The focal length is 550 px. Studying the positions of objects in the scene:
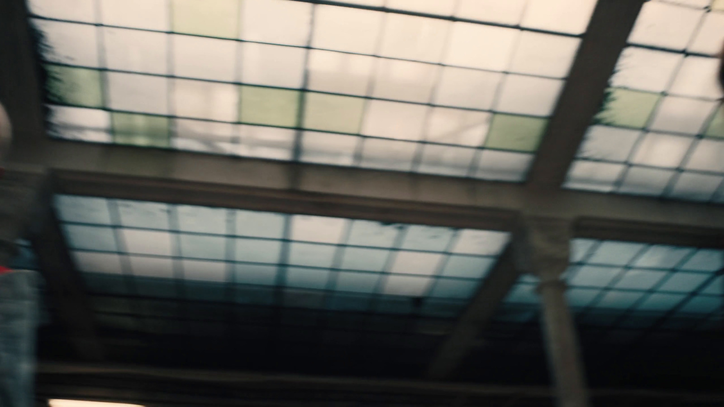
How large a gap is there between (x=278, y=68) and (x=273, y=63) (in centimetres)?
14

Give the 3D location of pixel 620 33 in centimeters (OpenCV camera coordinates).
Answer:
(564, -370, 1197)

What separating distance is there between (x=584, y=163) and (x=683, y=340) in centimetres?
1318

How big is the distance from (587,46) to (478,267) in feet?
26.1

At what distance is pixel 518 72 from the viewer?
41.4 feet

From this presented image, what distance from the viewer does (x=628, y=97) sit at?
13125mm

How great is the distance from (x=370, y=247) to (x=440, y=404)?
1155 centimetres

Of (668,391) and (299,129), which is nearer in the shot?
(299,129)

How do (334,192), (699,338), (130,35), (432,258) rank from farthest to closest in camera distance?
(699,338), (432,258), (334,192), (130,35)

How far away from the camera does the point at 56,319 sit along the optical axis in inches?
787

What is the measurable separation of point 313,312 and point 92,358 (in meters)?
9.39

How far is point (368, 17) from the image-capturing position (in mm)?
11633

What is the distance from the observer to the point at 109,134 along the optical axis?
44.3 ft

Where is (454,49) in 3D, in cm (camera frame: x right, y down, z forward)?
(206, -342, 1221)

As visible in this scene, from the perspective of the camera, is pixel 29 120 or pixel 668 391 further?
pixel 668 391

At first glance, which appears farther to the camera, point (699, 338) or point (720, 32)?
point (699, 338)

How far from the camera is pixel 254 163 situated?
14.2 metres

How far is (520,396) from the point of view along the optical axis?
2489 cm

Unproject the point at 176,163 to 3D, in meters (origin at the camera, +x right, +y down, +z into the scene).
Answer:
(-4.66, -1.02, 13.82)

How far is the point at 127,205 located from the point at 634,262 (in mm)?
15606

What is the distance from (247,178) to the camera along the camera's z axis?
45.8 ft

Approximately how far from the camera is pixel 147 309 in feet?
65.6

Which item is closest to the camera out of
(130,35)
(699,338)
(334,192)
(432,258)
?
(130,35)
